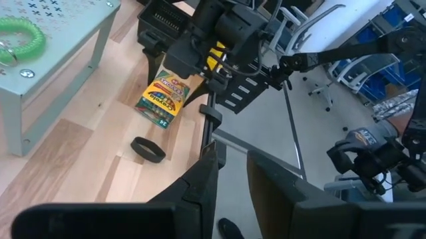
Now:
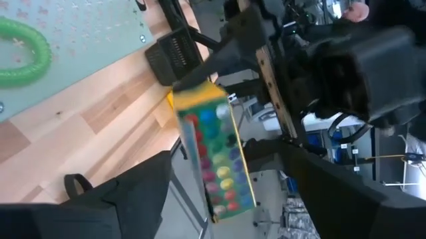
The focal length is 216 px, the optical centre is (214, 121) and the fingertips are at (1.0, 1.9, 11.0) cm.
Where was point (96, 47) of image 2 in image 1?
[76, 21]
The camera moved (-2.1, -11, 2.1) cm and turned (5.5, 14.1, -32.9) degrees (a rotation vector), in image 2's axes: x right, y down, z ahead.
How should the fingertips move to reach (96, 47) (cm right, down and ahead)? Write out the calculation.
Match in image 1: (76, 21)
Lens distortion: small
Corrected for the turn = (76, 21) rotated by (-5.5, -14.1, 32.9) degrees = (88, -49)
Parallax in y = -49 - 47 = -96 px
Pixels from centre = -49 - 121 = -170 px
Depth = (focal length * move down - pixels from centre * move ahead) / parallax = (216 * (-11) - (-170) * 2.1) / (-96) = (-2376 - (-357)) / (-96) = -2019 / (-96) = 21.0 cm
Right of the camera = (x - centre x) * depth / focal length = (96 - 214) * 21.0 / 216 = -11.5 cm
Down from the camera = (y - centre y) * depth / focal length = (47 - 121) * 21.0 / 216 = -7.2 cm
Offset = (right, down, depth) - fingertips = (-11.5, -7.2, 21.0) - (1.0, 1.9, 11.0) = (-12.5, -9.1, 10.0) cm
Between the fingers? no
